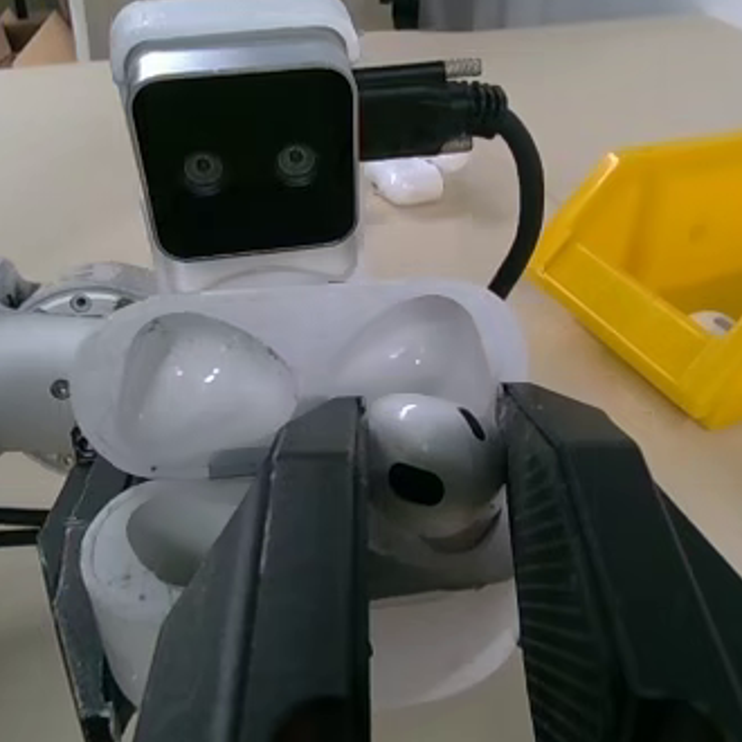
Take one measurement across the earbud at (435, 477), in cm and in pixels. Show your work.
Actual size ≈ 1.6 cm
Edge pixels: (435, 399), (435, 540)
Apparent size = 540 − 399 = 141 px
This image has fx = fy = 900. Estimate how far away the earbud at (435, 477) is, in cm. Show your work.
Distance from the camera = focal length × actual size / apparent size = 900 × 1.6 / 141 = 10.2 cm
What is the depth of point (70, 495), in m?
0.149
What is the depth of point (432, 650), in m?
0.113
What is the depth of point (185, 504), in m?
0.110
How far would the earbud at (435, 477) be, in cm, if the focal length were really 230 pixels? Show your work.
Distance from the camera = focal length × actual size / apparent size = 230 × 1.6 / 141 = 2.6 cm
